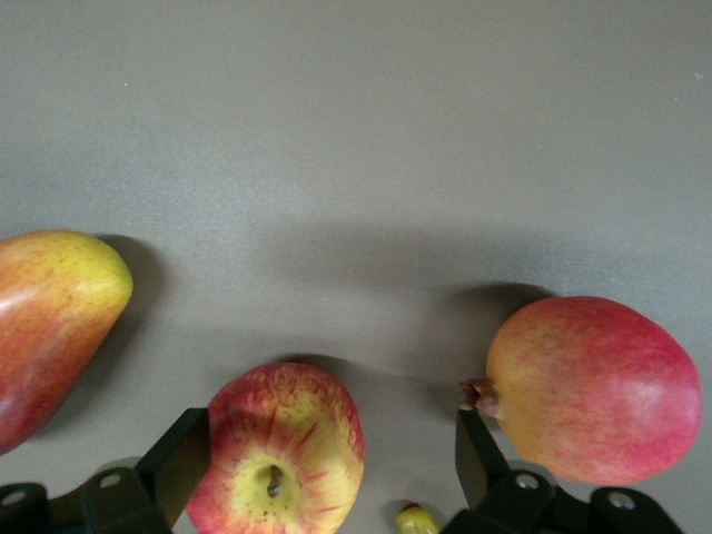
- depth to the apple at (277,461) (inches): 6.0
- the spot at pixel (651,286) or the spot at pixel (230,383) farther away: spot at pixel (651,286)
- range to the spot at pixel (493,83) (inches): 8.1
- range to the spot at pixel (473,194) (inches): 8.3
